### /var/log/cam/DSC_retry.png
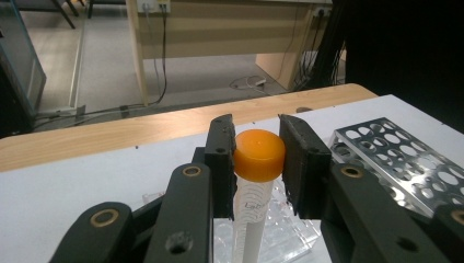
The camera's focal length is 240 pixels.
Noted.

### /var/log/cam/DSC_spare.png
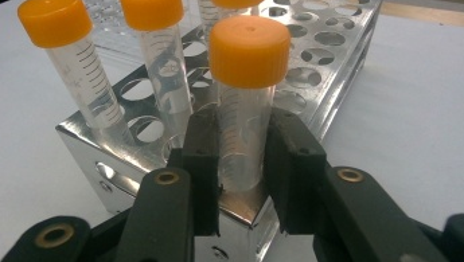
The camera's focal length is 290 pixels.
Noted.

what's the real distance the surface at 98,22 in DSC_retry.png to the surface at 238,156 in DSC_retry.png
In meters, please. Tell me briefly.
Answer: approx 3.69 m
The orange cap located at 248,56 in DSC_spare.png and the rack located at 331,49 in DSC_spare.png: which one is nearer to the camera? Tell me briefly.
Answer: That's the orange cap.
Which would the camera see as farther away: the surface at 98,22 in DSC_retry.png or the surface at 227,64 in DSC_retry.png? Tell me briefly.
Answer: The surface at 98,22 in DSC_retry.png is farther.
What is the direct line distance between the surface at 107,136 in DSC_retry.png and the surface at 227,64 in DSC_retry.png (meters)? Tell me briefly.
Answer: The distance is about 2.03 m.
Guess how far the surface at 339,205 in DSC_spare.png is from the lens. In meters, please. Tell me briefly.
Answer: 0.07 m.
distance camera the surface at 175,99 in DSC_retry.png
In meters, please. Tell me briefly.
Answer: Close to 1.71 m.
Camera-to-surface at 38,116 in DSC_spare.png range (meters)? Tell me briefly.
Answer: Looks like 0.25 m.
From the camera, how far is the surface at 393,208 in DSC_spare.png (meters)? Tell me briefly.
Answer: Maybe 0.06 m.
